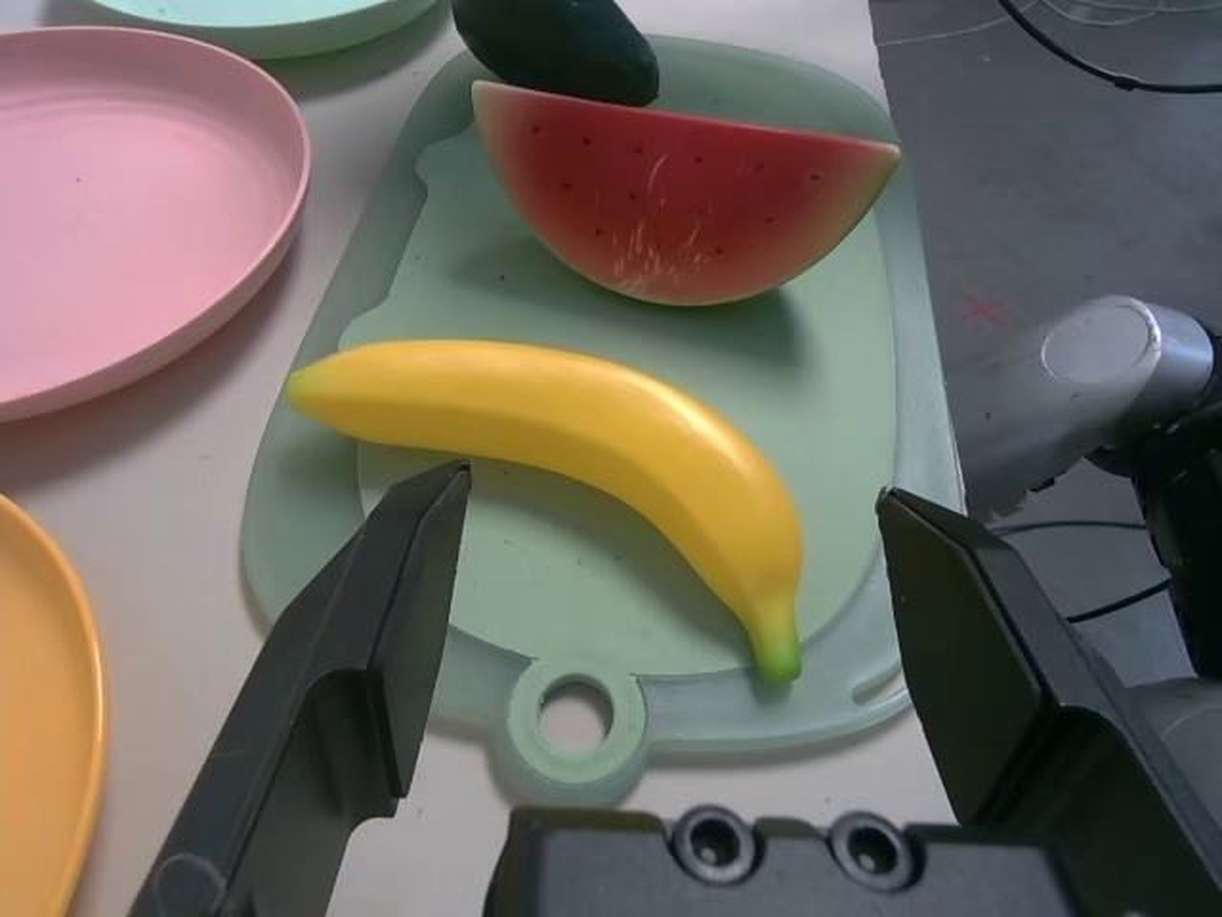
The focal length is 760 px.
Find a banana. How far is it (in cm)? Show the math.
Pixel: (604, 425)
Endpoints: (387, 342), (798, 576)
Apparent size = √((798 - 387)² + (576 - 342)²) = 473 px
Real size ≈ 13.9 cm
Depth = focal length · real size / apparent size = 760 · 13.9 / 473 = 22.3 cm
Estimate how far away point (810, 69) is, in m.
0.375
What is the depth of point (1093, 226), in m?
1.505
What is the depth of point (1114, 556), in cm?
115.2
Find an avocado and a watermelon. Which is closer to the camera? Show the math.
Avocado: at (554, 46), depth ≈ 30.8 cm
Watermelon: at (673, 209), depth ≈ 25.5 cm
Compare the depths: 25.5 < 30.8
Closer to the camera: watermelon
